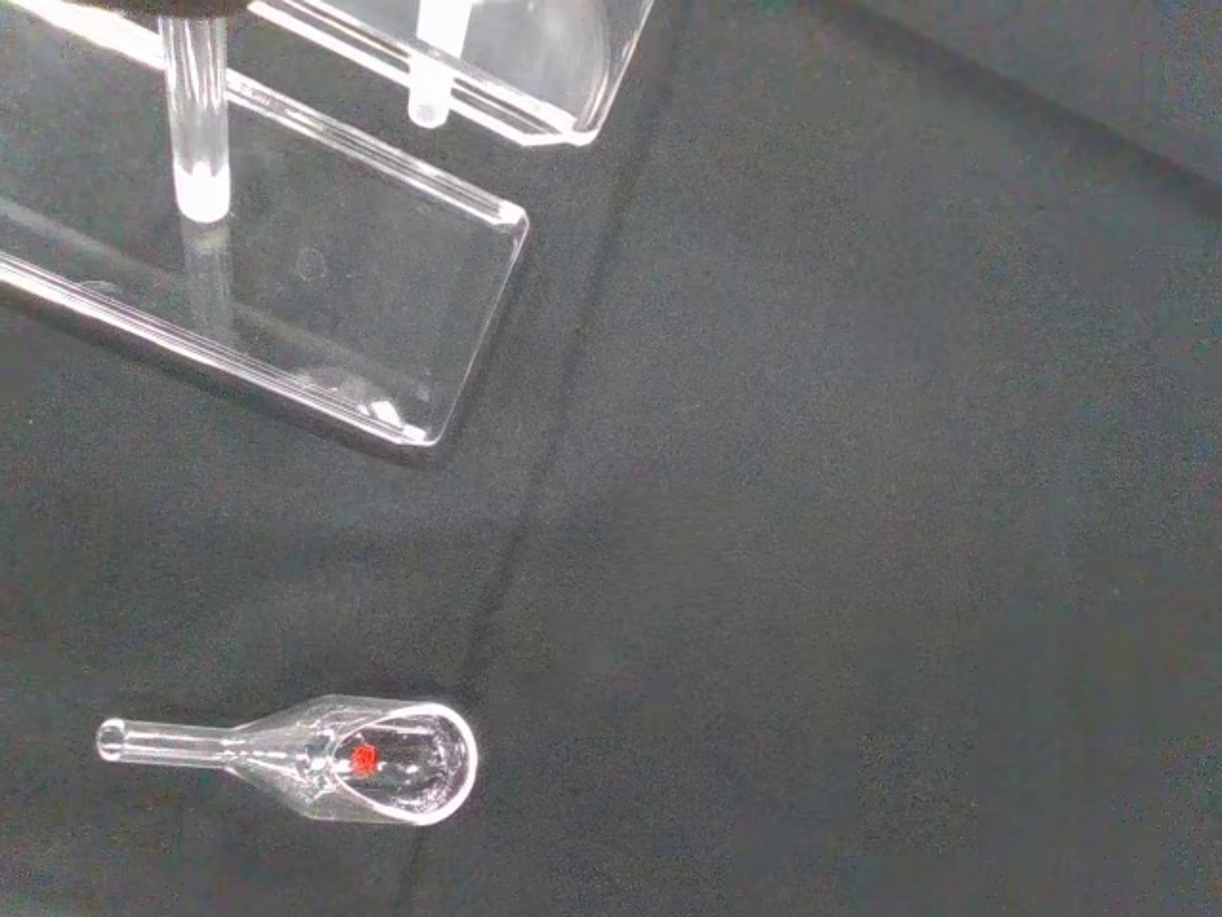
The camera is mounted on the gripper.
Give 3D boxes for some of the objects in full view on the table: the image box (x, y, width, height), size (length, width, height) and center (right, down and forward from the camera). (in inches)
1. clear glass weighing funnel: [95, 695, 382, 130], [4.2, 1.3, 1.0], [-3.7, 3.5, 13.6] in

